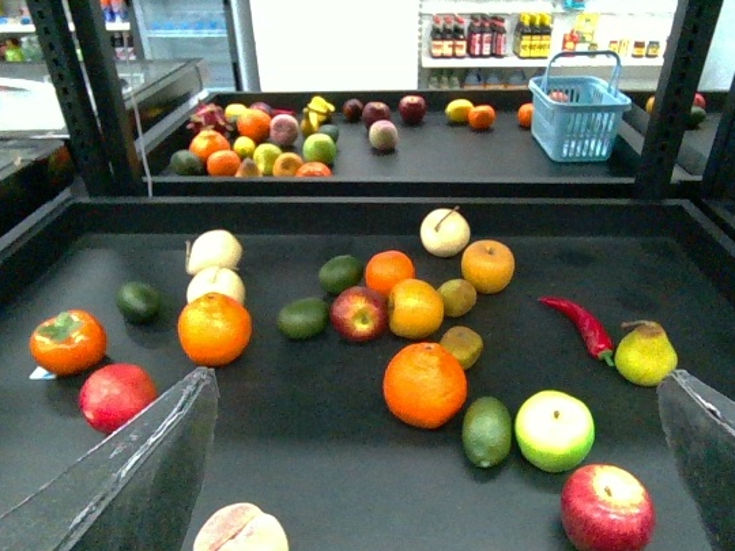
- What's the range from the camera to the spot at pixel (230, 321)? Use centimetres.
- Looks like 72.7 cm.
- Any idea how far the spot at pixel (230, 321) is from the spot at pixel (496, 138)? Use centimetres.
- Roughly 111.4 cm.
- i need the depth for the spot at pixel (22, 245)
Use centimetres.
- I'd say 93.5 cm.
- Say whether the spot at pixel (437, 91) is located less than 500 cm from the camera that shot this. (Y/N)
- Y
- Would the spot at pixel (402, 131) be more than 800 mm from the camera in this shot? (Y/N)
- Y
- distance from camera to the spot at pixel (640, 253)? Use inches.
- Maybe 38.1 in.
